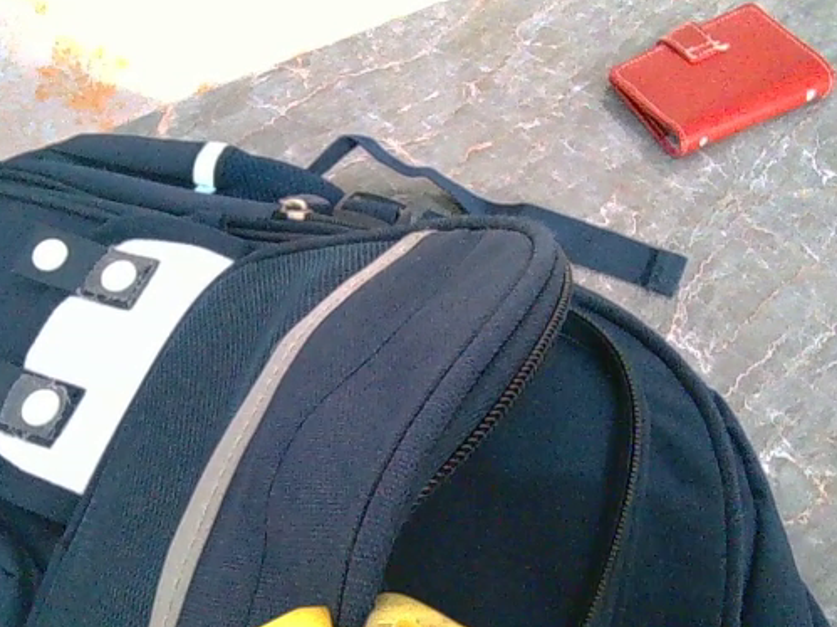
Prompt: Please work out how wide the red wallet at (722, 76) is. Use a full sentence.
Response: To fit around the red wallet at (722, 76), the fingers should spread 10.7 cm.

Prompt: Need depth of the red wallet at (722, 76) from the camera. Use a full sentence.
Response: The depth of the red wallet at (722, 76) is 38.5 cm.

